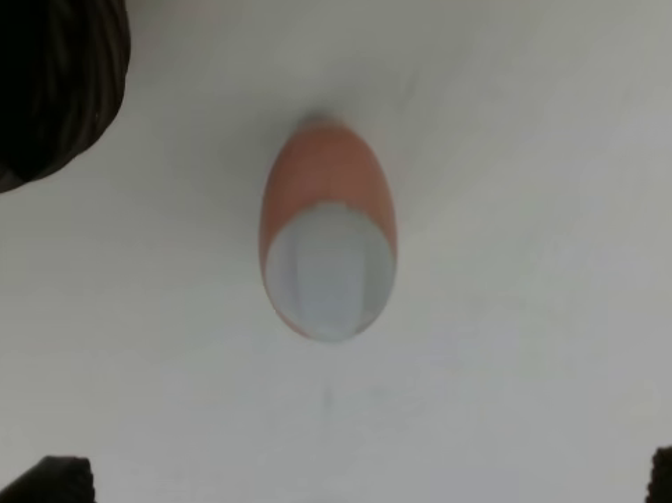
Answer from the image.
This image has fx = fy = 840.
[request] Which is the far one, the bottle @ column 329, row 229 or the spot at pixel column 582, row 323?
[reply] the spot at pixel column 582, row 323
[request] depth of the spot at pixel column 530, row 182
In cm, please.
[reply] 27.5cm
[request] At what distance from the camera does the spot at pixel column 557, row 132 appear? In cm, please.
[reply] 27.3cm
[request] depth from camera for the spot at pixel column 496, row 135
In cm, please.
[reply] 27.2cm
